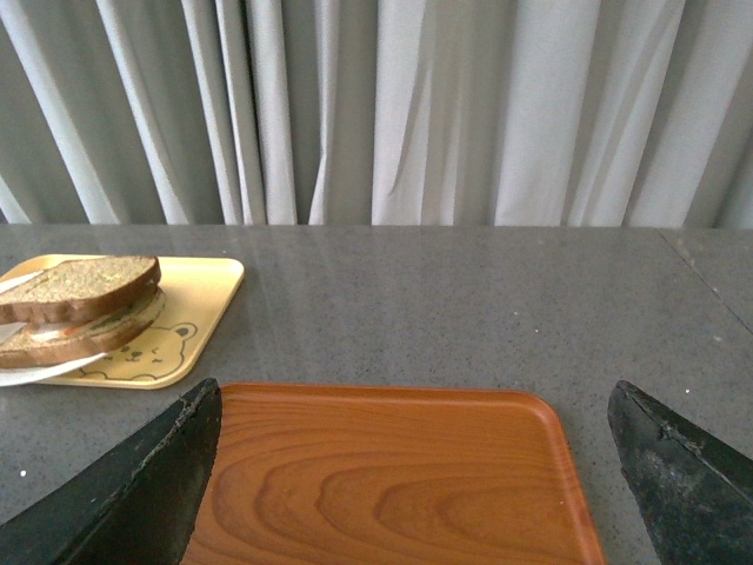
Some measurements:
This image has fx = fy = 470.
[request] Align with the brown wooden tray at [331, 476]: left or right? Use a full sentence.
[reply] Aligning the TCP with the brown wooden tray at [331, 476] requires a shift to the left.
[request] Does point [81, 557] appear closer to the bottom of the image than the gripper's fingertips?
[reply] Yep.
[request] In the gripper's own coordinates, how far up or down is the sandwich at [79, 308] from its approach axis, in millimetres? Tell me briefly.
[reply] It's 157mm down in the gripper's frame.
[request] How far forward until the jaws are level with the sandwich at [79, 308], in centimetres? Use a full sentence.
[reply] The along-axis distance from the fingertips to the sandwich at [79, 308] works out to 27.7cm.
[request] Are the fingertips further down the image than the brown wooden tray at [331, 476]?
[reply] Nope.
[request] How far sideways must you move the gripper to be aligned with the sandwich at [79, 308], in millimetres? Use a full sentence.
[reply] Centering the tool tip on the sandwich at [79, 308] calls for a sideways translation of 277mm left.
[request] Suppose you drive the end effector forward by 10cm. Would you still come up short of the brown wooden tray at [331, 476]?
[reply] Yep
